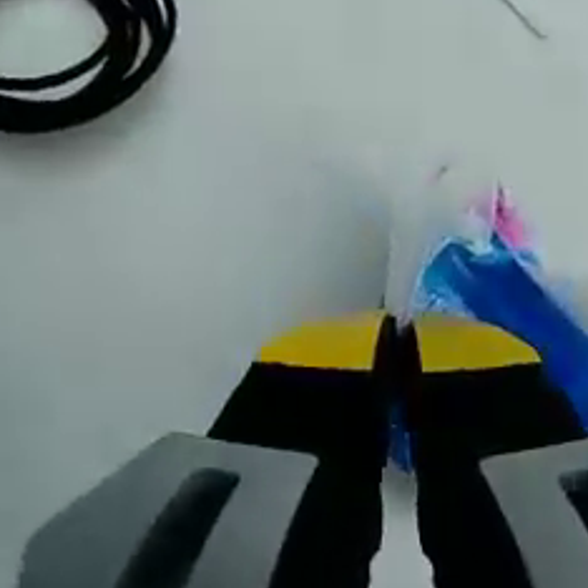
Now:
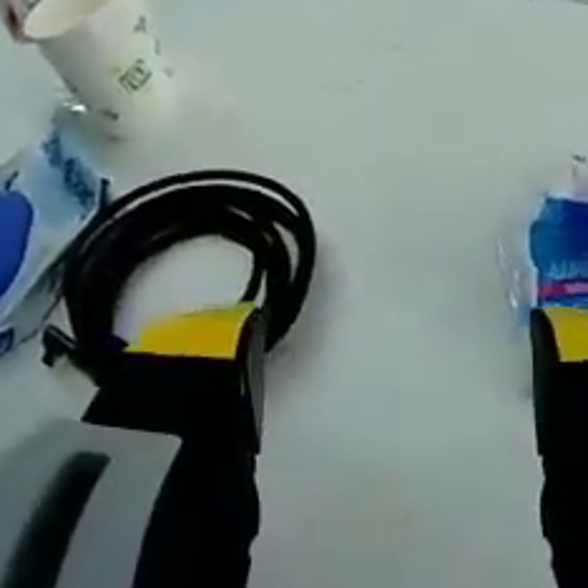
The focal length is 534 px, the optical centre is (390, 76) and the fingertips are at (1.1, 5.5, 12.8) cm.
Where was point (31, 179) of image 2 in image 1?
out of view
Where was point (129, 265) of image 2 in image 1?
out of view
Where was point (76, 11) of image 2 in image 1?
out of view
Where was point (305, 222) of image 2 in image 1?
[167, 35]
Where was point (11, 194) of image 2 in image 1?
out of view
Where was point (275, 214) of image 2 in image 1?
[147, 14]
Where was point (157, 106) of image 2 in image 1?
out of view
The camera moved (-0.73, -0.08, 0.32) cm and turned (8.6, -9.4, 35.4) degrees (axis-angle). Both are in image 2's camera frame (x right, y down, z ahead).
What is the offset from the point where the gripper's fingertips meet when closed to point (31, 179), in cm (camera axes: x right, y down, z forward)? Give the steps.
Match in image 1: out of view, so can't triangulate
Depth by eye ≈ 25.9 cm
Right of the camera ≈ -21.3 cm
Down from the camera ≈ 6.1 cm
Offset = (right, down, depth) − fingertips = (-21.3, 6.1, 25.9) − (1.1, 5.5, 12.8) = (-22.4, 0.6, 13.1) cm
Between the fingers? no
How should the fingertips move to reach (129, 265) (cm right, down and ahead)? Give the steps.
Match in image 1: out of view, so can't triangulate
Depth by eye ≈ 21.0 cm
Right of the camera ≈ -11.9 cm
Down from the camera ≈ 8.6 cm
Offset = (right, down, depth) − fingertips = (-11.9, 8.6, 21.0) − (1.1, 5.5, 12.8) = (-13.0, 3.1, 8.2) cm
Between the fingers? no
